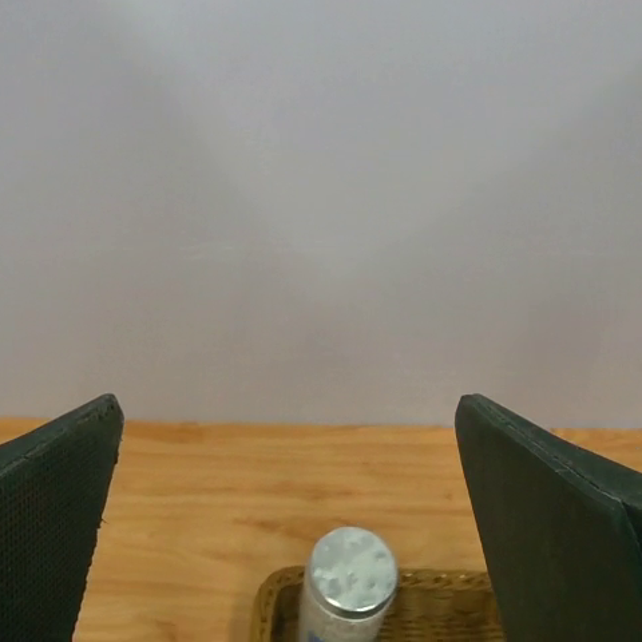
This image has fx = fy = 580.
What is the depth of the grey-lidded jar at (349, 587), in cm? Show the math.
Actual size ≈ 5.7 cm
Endpoints: (304, 580), (394, 594)
Apparent size = √((394 − 304)² + (594 − 580)²) = 91 px
Depth = focal length × actual size ÷ apparent size = 580 × 5.7 ÷ 91 = 36.3 cm
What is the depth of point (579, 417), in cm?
66.7
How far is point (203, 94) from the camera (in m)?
0.453
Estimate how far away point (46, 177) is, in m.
0.496
